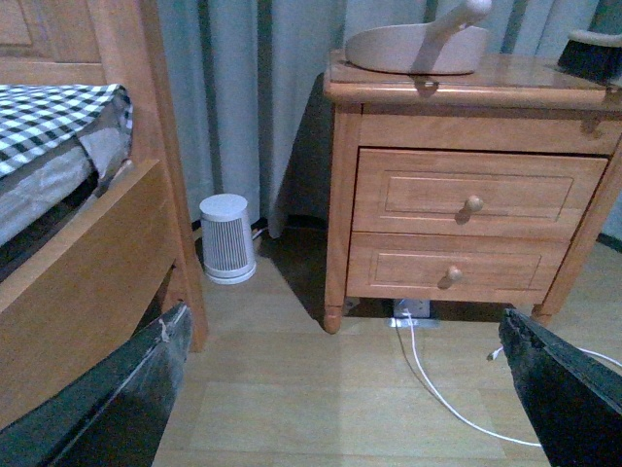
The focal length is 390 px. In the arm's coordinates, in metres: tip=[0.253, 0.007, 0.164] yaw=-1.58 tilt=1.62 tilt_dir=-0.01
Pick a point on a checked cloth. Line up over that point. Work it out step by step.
Checked cloth: at (49, 111)
Spot straight below the gripper: below the image
Gap right in the image ≈ -0.279 m
Gap up in the image ≈ 0.330 m
Image right, in the arm's axes = (cos(yaw), sin(yaw)) = (cos(-1.58), sin(-1.58)) = (-0.009, -1.000)
Image up, in the arm's axes = (-sin(yaw), cos(yaw)) = (1.000, -0.009)
Move = gap right × image right + gap up × image up = -0.279 × (-0.009, -1.000) + 0.330 × (1.000, -0.009) = (0.333, 0.276) m
Goal = tip + move = (0.253, 0.007) + (0.333, 0.276) = (0.586, 0.283) m
Distance to move = √(0.333² + 0.276²) = 0.433 m
Already lined up (within 0.02 m)? 0.433 ≥ 0.02, so no
